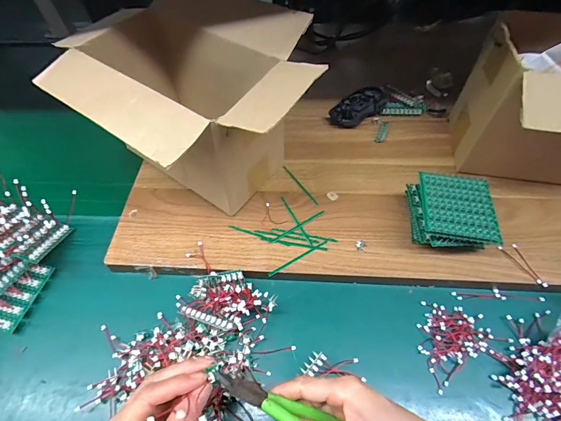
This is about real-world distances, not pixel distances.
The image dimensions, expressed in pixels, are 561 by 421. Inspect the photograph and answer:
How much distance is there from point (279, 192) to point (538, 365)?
35.7 cm

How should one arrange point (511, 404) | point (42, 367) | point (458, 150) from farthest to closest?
1. point (458, 150)
2. point (42, 367)
3. point (511, 404)

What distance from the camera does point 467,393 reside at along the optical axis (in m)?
0.352

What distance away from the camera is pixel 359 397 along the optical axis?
267mm

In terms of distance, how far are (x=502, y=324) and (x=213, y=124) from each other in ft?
1.308

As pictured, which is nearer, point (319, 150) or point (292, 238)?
point (292, 238)

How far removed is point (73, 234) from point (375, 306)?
1.408 feet

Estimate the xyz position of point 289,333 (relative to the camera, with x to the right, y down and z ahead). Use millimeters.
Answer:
(11, 147, 389)

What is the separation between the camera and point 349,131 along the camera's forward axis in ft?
1.751

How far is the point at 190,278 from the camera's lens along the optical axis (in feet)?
1.429

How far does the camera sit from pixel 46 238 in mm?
440

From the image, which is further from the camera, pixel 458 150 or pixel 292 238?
pixel 458 150

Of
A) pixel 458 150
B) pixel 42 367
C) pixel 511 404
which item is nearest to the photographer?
pixel 511 404

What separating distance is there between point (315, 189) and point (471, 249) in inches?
8.54

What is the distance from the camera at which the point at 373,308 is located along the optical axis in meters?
0.400

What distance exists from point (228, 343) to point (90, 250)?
0.793ft

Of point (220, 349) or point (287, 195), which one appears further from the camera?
point (287, 195)

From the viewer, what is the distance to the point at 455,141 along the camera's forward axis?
50.4 cm

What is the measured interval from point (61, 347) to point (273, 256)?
0.279 metres

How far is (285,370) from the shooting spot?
36.7cm

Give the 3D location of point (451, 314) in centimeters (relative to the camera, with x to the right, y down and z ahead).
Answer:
(20.7, 12.5, 39.4)

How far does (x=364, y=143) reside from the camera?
52.1 cm

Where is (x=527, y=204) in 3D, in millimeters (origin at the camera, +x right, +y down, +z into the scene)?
(334, -9, 443)
